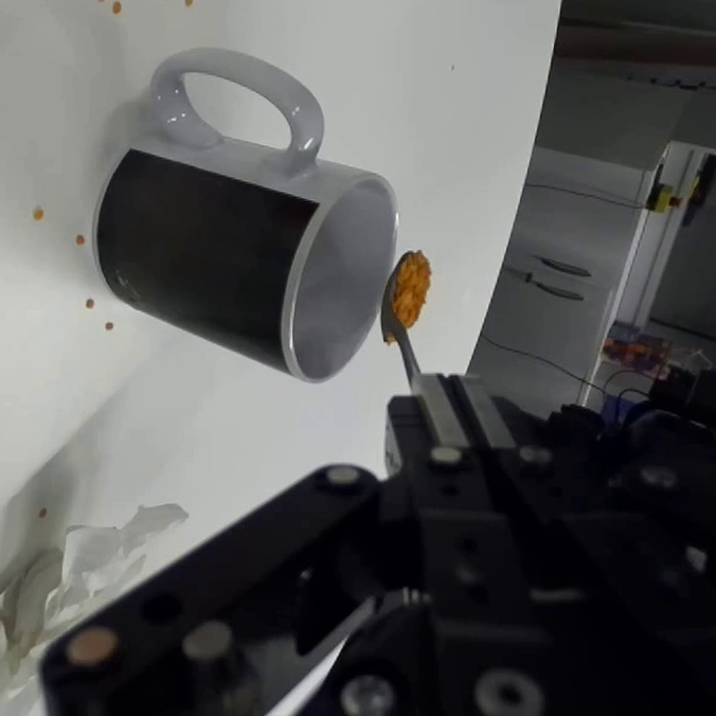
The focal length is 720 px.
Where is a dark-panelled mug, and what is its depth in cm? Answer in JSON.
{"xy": [244, 227], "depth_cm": 26.1}
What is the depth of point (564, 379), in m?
2.606
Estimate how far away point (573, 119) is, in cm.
227.0
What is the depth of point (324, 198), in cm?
25.6
